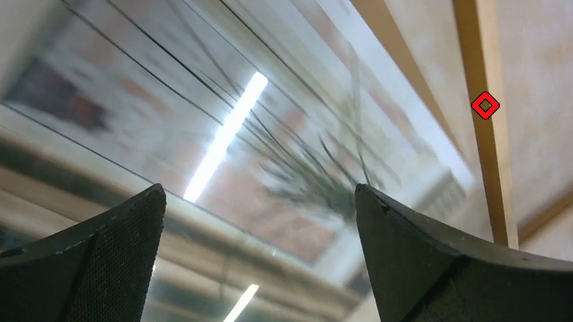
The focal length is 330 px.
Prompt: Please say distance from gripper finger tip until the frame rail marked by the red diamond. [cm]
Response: 24 centimetres

